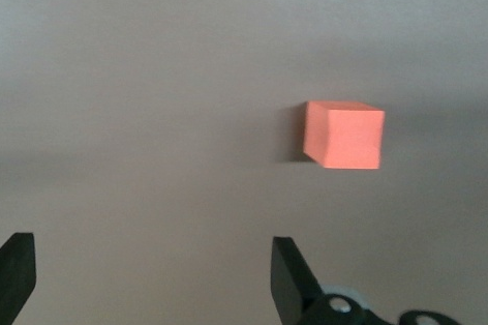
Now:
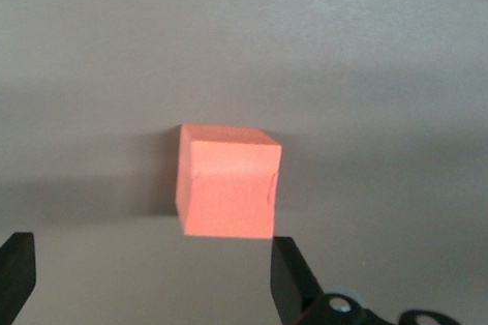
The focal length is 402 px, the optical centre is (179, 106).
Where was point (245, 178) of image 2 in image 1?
[361, 132]
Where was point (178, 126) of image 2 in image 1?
[305, 102]
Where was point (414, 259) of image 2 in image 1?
[465, 188]
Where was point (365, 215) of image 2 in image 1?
[430, 158]
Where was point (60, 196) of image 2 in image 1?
[227, 151]
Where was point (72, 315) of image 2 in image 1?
[233, 230]
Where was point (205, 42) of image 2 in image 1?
[322, 46]
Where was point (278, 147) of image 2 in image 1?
[382, 112]
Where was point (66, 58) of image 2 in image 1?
[232, 60]
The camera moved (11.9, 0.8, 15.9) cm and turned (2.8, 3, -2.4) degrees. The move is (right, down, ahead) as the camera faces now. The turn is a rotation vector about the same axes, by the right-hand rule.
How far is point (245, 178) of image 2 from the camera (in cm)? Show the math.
Same point in image 1: (361, 132)
Lens distortion: small
Corrected for the turn = (361, 132) rotated by (-2.8, -3, 2.4) degrees = (335, 158)
Shift in x = 335 - 245 = 90 px
Pixels from centre = 335 - 179 = 156 px
Depth = (focal length * move right - pixels from centre * move ahead) / shift = (402 * 11.9 - 156 * 15.9) / 90 = (4783.8 - 2480.4) / 90 = 2303.4 / 90 = 25.6 cm
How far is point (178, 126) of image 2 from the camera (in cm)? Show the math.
Same point in image 1: (305, 102)
Lens distortion: small
Corrected for the turn = (305, 102) rotated by (-2.8, -3, 2.4) degrees = (282, 126)
Shift in x = 282 - 178 = 104 px
Pixels from centre = 282 - 179 = 103 px
Depth = (focal length * move right - pixels from centre * move ahead) / shift = (402 * 11.9 - 103 * 15.9) / 104 = (4783.8 - 1637.7) / 104 = 3146.1 / 104 = 30.3 cm
